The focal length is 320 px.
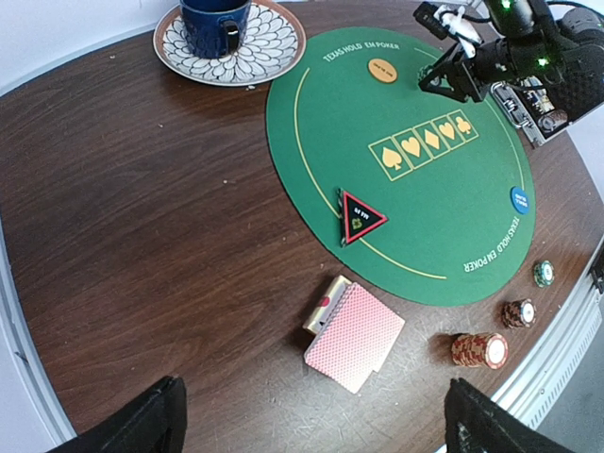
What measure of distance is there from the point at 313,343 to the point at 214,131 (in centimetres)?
26.1

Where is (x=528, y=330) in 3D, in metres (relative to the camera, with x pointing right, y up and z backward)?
(0.342, -0.148, -0.401)

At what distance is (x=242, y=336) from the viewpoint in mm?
301

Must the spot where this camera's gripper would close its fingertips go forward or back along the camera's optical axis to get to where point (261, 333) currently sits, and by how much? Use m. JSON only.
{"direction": "forward", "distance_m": 0.214}

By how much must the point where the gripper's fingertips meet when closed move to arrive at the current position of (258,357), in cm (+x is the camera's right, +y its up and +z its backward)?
(-5.3, -6.8, -20.6)

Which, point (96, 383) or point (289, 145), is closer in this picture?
point (96, 383)

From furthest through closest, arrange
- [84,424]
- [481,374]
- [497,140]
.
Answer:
1. [497,140]
2. [481,374]
3. [84,424]

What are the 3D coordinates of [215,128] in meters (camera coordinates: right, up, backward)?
(-0.112, 0.127, -0.352)

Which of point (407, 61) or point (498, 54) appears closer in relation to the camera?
point (498, 54)

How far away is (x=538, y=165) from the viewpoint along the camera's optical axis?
20.26 inches

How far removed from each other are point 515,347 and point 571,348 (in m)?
0.18

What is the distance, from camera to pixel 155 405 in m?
0.07

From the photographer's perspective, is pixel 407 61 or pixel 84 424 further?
pixel 407 61

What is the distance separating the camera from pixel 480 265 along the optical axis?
1.312ft

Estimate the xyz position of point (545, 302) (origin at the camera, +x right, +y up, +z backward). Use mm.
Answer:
(397, -112, -426)

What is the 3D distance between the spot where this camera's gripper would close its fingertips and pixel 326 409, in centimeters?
24.6

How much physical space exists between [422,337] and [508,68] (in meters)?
0.35

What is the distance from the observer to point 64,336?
249 mm

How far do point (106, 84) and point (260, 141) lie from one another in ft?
0.76

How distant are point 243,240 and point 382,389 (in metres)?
0.23

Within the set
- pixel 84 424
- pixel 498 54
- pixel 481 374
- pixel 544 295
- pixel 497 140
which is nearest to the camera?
pixel 84 424

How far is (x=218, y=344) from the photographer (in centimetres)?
29.3

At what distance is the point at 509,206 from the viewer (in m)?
0.45

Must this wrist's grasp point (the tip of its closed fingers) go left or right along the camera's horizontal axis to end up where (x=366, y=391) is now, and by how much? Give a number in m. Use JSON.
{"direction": "right", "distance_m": 0.061}

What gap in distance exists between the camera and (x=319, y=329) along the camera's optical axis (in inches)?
11.86

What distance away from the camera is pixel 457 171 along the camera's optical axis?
433 mm

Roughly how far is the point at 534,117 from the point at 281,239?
586 millimetres
